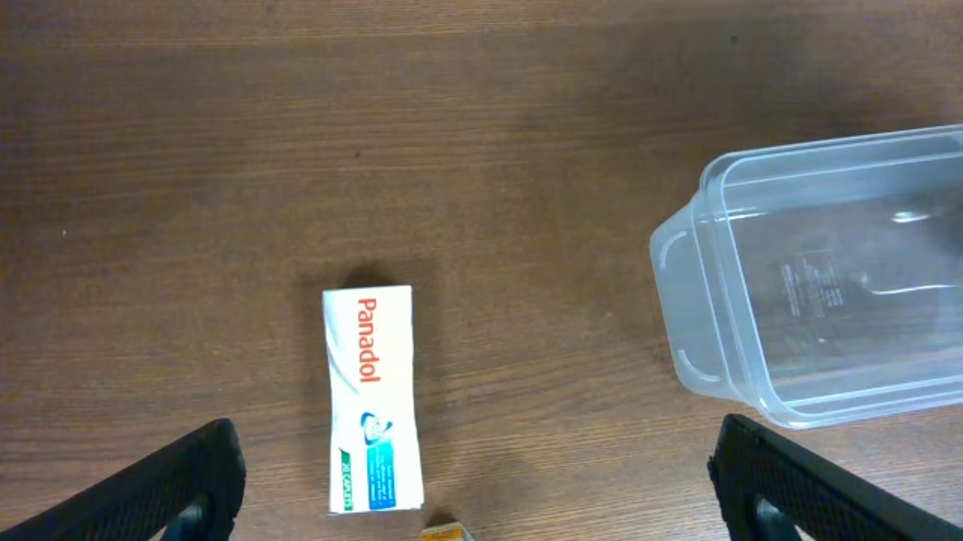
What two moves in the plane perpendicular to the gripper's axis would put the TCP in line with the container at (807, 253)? Right 8.9in; down 2.6in.
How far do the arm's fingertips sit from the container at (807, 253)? 13.2in.
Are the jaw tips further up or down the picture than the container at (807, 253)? Down.
